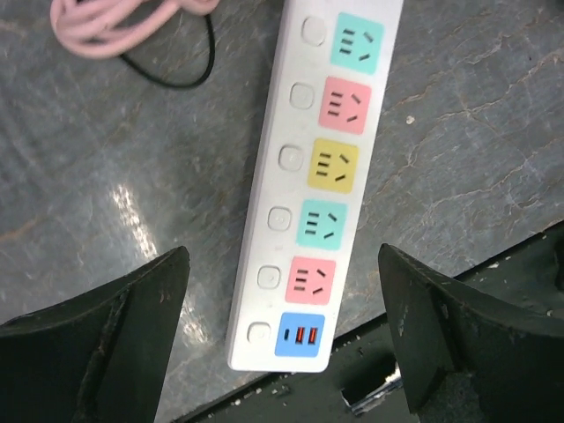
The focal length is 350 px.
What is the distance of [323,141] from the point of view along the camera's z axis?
0.237 metres

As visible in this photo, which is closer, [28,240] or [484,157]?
[28,240]

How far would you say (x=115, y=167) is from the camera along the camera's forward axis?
23.5 centimetres

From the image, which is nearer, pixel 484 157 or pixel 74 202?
pixel 74 202

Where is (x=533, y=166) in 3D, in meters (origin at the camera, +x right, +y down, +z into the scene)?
(0.232, -0.043, 0.321)

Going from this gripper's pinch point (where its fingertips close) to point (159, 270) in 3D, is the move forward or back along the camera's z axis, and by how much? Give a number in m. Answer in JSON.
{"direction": "back", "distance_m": 0.033}

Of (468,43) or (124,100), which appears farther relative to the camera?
(468,43)

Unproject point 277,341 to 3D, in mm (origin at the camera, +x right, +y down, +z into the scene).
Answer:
(-7, 93, 249)

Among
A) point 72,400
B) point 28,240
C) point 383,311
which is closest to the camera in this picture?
point 72,400

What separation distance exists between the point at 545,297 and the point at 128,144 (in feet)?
1.331

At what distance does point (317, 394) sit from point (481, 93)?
11.68 inches

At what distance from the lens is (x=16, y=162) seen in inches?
8.66

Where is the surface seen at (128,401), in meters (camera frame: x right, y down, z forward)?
(-0.043, 0.051, 0.093)

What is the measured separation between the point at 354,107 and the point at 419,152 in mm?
86

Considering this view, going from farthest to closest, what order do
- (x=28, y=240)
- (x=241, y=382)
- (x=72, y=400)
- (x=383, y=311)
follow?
(x=383, y=311) → (x=241, y=382) → (x=28, y=240) → (x=72, y=400)

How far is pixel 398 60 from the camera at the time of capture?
273 millimetres

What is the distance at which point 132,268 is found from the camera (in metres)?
0.247

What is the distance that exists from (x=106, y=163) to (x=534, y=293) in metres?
0.401

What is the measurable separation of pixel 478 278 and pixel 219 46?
0.300 m

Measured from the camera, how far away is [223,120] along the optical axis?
0.812 feet

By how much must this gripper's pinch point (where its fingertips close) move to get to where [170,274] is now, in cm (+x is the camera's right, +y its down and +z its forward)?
(-4.1, 0.4, -2.3)

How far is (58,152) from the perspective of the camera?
0.225 meters

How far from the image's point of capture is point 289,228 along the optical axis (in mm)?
240

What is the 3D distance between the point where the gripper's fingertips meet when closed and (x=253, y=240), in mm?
89

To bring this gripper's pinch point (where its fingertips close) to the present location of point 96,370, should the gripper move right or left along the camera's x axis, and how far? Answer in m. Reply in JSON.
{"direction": "left", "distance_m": 0.042}

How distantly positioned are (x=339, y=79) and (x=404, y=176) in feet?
0.341

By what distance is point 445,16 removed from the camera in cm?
27.7
